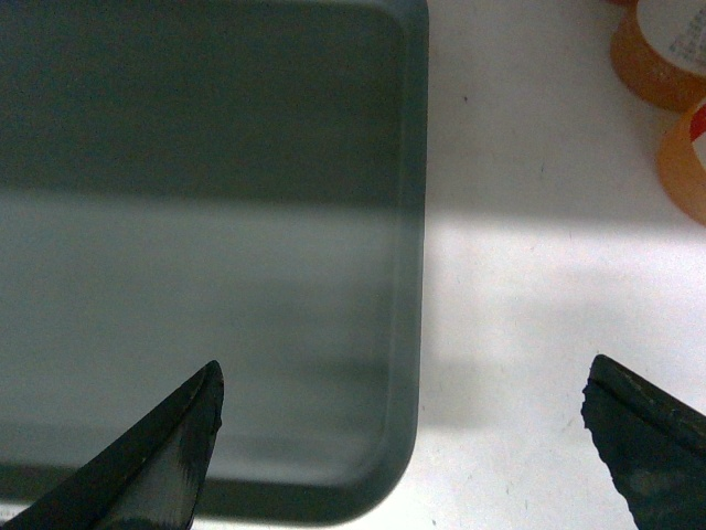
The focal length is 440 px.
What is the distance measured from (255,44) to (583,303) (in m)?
0.190

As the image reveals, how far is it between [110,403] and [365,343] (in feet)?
0.317

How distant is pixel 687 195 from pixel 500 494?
141 mm

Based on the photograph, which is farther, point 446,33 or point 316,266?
point 446,33

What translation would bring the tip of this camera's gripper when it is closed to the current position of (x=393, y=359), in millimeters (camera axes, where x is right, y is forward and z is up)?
(3, 62, -9)

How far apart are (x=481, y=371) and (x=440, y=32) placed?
0.540 feet

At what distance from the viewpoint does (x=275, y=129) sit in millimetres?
199

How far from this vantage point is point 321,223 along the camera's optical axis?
182mm

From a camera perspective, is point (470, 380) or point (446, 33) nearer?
point (470, 380)

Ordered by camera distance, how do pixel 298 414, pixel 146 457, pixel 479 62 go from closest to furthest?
pixel 146 457
pixel 298 414
pixel 479 62

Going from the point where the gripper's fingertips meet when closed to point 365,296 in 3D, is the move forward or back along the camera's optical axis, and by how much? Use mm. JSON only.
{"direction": "forward", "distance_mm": 71}

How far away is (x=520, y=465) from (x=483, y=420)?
1.9cm

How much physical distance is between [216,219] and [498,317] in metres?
0.121

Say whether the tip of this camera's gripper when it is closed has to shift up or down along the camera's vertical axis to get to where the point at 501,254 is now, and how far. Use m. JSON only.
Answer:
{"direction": "up", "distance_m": 0.031}

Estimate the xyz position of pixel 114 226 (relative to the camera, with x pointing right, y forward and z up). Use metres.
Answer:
(-0.103, 0.185, 0.020)

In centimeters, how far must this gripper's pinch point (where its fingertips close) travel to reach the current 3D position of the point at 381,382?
6.2

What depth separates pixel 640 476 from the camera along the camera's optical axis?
3.24 inches

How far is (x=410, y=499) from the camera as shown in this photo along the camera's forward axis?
0.153m

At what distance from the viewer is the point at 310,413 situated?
159 mm

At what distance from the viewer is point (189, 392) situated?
0.086 metres

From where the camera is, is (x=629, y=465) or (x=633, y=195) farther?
(x=633, y=195)

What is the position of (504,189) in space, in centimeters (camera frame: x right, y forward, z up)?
(6.3, 19.1, 3.7)

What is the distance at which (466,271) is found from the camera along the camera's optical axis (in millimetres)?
179

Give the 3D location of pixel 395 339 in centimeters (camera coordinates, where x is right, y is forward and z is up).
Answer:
(1.3, 16.6, -2.5)

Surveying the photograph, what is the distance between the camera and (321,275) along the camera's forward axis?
0.176m

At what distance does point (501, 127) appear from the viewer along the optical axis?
20.1 centimetres

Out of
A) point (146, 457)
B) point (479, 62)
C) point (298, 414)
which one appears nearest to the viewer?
point (146, 457)
